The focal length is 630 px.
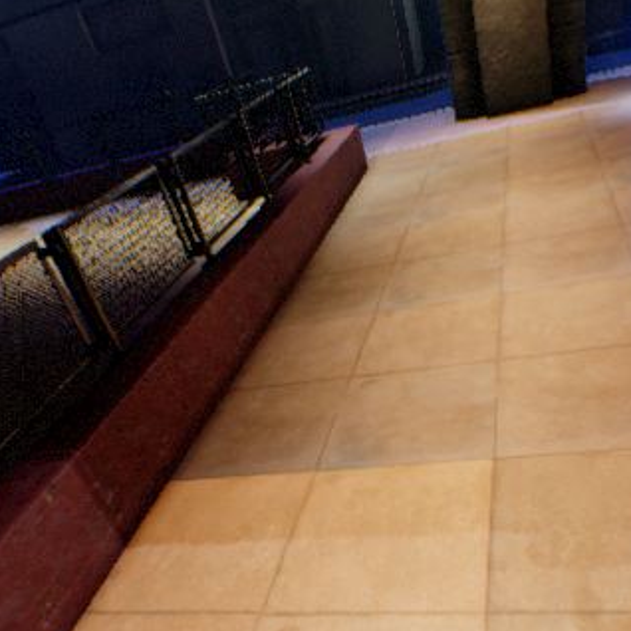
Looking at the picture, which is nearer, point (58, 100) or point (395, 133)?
point (395, 133)

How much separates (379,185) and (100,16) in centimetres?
2097

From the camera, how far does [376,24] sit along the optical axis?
86.2ft

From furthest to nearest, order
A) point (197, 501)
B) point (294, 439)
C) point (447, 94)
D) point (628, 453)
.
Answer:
point (447, 94), point (294, 439), point (197, 501), point (628, 453)

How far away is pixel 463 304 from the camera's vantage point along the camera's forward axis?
7441 millimetres

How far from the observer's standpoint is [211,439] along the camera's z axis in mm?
6327

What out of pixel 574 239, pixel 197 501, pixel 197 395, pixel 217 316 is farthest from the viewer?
pixel 574 239

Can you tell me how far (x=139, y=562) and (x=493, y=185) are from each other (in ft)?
28.6

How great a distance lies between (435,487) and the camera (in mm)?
4717

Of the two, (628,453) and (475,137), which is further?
(475,137)

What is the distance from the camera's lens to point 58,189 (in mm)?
20511

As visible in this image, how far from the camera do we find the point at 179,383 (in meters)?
6.33

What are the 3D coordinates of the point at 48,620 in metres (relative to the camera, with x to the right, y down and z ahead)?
(-1.86, 2.14, 4.28)

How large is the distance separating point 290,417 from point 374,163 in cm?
998

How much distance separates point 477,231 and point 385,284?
1.84 m

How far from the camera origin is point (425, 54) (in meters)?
29.4

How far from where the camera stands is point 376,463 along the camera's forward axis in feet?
17.1

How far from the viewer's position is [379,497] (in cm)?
480

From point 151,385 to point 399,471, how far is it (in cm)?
243

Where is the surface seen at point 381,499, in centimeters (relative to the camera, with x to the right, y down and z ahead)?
(53, 145, 477)

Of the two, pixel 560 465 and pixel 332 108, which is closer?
pixel 560 465

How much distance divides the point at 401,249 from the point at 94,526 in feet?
20.5

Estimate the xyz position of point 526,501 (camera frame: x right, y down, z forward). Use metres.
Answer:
(1.53, 1.34, 4.30)
